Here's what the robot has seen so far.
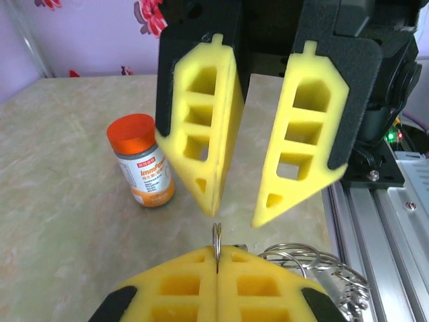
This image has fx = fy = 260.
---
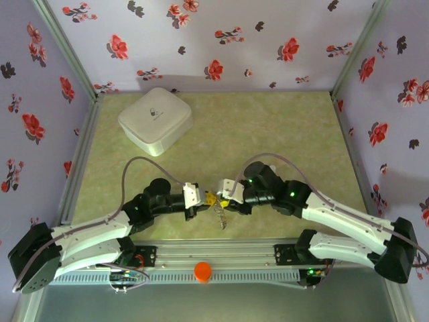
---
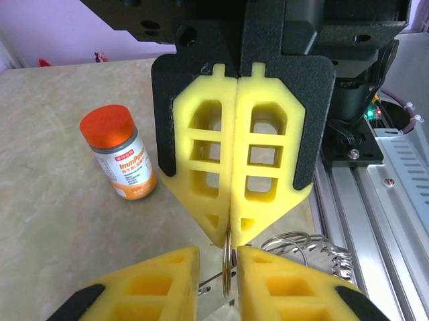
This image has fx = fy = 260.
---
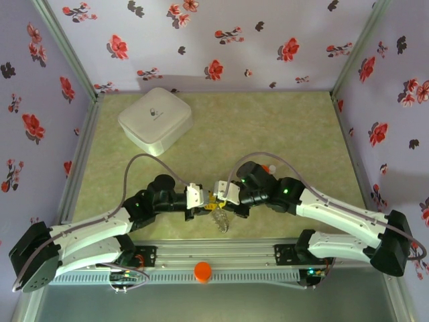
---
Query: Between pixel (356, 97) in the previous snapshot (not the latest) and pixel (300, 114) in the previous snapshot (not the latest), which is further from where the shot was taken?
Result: Pixel (356, 97) in the previous snapshot (not the latest).
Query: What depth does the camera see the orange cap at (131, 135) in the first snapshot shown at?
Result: 26.8 centimeters.
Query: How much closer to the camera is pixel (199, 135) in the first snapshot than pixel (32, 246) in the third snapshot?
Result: 20.0 centimeters.
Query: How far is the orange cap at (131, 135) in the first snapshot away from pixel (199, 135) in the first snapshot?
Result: 19.0 centimeters.
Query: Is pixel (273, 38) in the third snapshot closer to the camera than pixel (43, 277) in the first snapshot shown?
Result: Yes.
